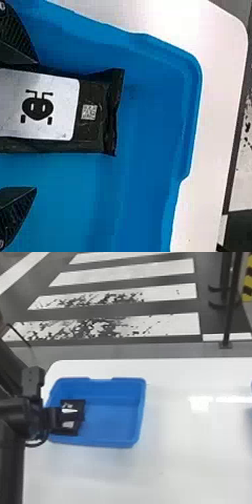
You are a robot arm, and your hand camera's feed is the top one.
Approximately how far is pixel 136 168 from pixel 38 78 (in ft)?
0.476

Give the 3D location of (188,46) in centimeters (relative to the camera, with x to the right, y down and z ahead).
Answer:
(8.6, -11.0, 31.5)

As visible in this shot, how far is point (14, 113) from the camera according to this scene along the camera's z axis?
172mm

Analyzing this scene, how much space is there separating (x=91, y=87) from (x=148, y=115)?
0.081m

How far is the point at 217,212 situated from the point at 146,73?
0.275m

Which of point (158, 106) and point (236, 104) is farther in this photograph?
point (236, 104)

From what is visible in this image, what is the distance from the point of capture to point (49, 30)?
0.528 feet

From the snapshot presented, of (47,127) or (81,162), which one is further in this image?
(81,162)

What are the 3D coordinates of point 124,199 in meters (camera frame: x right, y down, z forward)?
(-0.002, 0.086, 0.268)

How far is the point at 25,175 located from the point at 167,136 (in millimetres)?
144

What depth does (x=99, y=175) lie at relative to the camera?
0.258m

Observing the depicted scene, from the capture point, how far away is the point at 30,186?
218 millimetres

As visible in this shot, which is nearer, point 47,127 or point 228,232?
point 47,127

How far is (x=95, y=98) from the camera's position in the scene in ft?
0.682

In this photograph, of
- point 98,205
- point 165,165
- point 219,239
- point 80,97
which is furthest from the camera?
point 219,239

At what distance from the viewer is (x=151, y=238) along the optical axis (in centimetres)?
23.3

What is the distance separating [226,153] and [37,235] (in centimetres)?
30.4

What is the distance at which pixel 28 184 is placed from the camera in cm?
21.7

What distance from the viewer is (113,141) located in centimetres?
23.1

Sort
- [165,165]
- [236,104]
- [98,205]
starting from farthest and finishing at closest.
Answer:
[236,104], [98,205], [165,165]

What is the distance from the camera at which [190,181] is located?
339 millimetres

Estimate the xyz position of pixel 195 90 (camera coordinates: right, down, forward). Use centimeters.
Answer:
(6.7, -3.4, 22.0)

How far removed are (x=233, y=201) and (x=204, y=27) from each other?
1691mm
